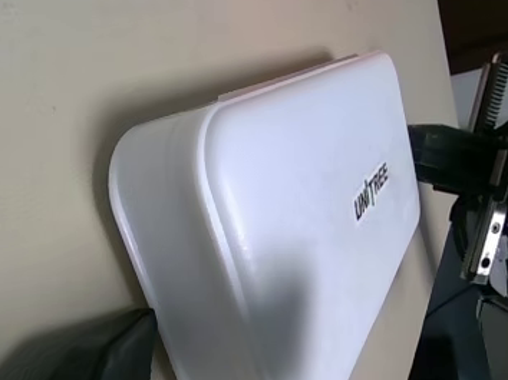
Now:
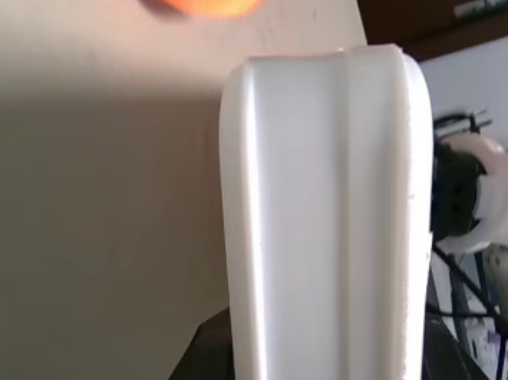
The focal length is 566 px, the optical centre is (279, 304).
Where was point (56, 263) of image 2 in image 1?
hidden
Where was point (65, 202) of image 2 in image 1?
hidden
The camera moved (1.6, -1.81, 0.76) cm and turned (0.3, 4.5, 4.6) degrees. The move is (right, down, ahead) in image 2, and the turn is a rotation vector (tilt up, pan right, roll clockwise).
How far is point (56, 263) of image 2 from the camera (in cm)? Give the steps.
Match in image 1: hidden, so can't triangulate
Depth by eye ≈ 14.2 cm
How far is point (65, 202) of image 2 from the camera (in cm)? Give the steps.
Match in image 1: hidden, so can't triangulate
Depth by eye ≈ 14.8 cm
